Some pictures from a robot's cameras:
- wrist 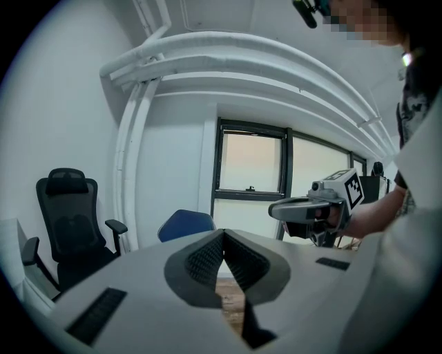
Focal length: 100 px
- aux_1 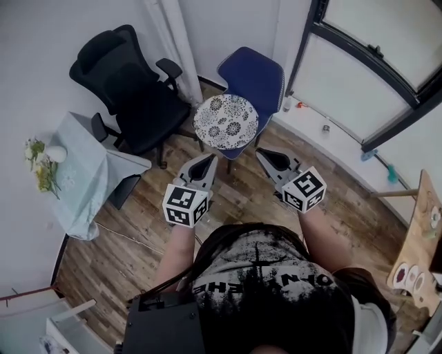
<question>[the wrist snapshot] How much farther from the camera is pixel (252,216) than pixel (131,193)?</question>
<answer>That's about 508 mm.</answer>
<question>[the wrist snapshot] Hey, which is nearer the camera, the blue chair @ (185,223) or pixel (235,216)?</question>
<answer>That's the blue chair @ (185,223).</answer>
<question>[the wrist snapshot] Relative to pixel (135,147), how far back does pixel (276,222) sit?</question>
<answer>Around 513 mm deeper.</answer>
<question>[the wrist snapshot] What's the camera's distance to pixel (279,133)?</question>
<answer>That's 1153 mm.</answer>
